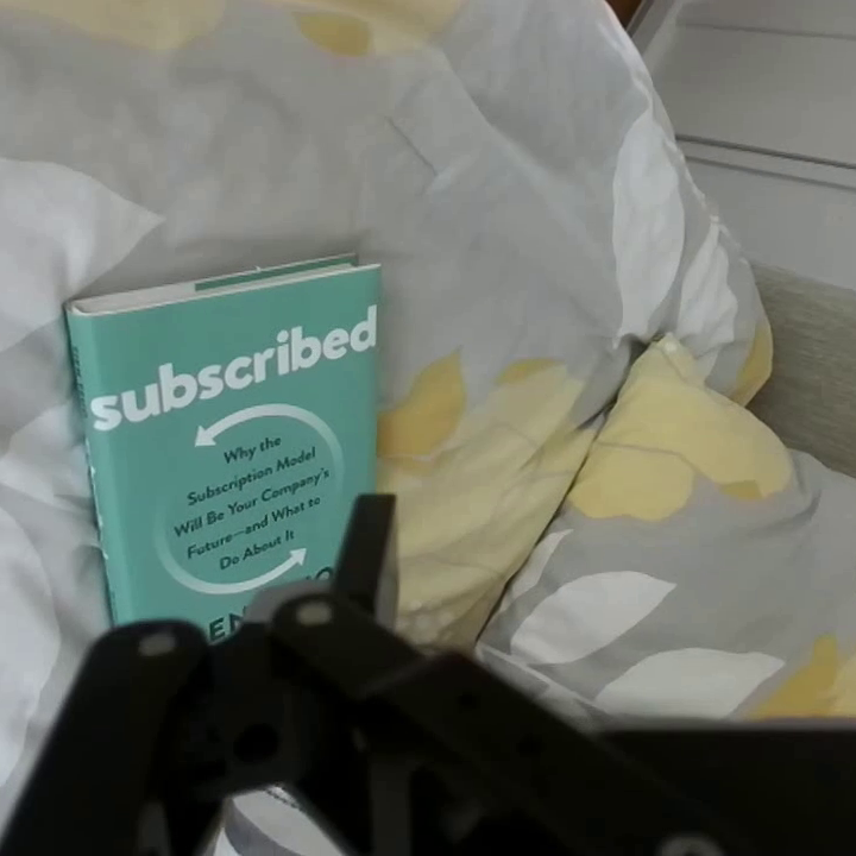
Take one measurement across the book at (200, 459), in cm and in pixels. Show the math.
True size ≈ 16.2 cm
Endpoints: (89, 476), (376, 433)
Size in pixels = sqrt((376 - 89)^2 + (476 - 433)^2) = 290 px
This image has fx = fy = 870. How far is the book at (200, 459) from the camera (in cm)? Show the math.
Depth = focal length * true size / size in pixels = 870 * 16.2 / 290 = 48.6 cm
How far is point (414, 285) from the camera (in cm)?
52.3
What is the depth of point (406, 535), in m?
0.60
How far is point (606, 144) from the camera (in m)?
0.58
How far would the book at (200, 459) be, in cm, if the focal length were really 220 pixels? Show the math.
Depth = focal length * true size / size in pixels = 220 * 16.2 / 290 = 12.3 cm
